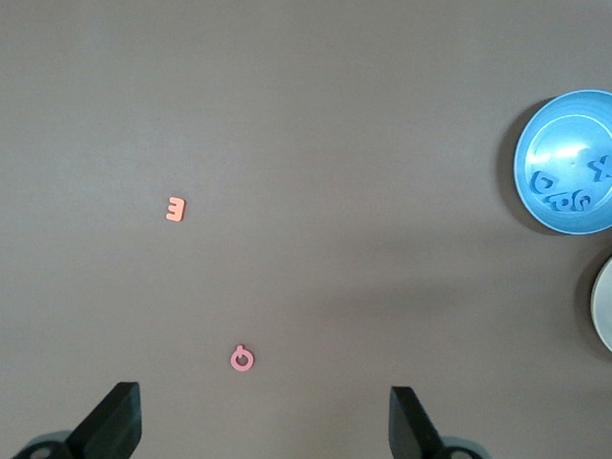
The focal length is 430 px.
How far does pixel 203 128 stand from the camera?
59.1cm

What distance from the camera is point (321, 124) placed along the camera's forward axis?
0.601 m

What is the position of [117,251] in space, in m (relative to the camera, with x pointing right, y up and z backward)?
(-0.269, -0.031, -0.595)

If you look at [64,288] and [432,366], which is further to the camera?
[432,366]

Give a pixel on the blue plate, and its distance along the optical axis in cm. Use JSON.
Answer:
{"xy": [552, 132], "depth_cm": 61.5}

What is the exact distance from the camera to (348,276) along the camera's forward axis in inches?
24.34

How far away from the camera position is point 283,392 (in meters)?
0.624

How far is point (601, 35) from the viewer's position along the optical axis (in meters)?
0.617

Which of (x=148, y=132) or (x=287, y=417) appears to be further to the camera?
(x=287, y=417)

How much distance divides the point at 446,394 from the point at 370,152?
0.381 meters

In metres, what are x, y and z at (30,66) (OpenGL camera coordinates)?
(-0.377, 0.223, -0.571)

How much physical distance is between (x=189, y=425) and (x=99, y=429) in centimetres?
56.9

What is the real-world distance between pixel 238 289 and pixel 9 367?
35.6 centimetres

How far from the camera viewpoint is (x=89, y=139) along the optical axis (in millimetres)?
583

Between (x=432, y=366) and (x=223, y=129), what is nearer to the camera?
(x=223, y=129)

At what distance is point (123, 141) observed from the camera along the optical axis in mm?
586

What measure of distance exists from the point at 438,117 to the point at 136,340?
0.540 m

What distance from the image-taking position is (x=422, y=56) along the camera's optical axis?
1.980 feet
